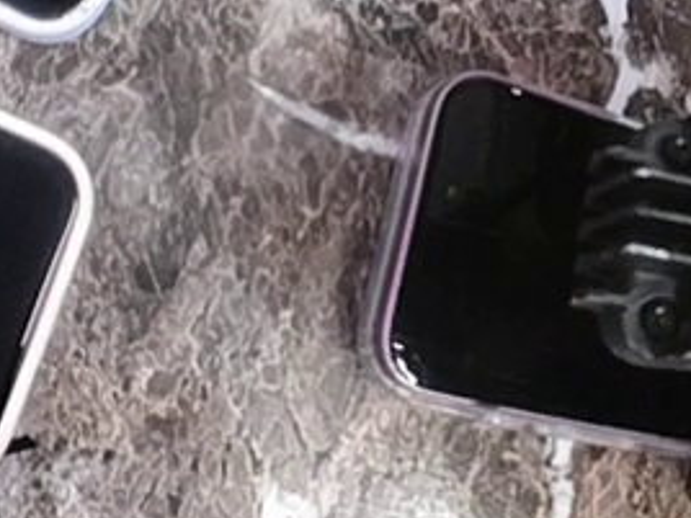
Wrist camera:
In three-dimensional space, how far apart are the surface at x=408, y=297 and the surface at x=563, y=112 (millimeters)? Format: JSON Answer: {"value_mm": 55}
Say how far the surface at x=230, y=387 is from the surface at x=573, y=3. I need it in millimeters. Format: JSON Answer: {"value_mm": 127}
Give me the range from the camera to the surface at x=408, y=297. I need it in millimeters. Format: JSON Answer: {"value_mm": 181}
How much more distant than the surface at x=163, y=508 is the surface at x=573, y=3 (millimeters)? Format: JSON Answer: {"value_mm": 30}
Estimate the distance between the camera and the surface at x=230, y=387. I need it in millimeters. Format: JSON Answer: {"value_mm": 190}
